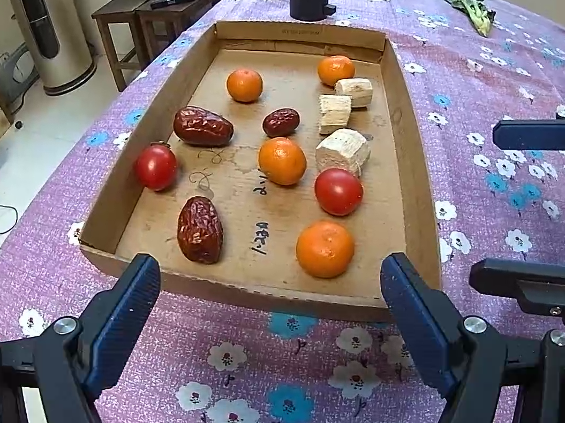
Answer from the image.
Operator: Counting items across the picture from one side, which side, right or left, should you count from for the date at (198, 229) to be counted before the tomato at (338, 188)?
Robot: left
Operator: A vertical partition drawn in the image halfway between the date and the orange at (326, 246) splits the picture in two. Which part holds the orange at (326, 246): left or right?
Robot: right
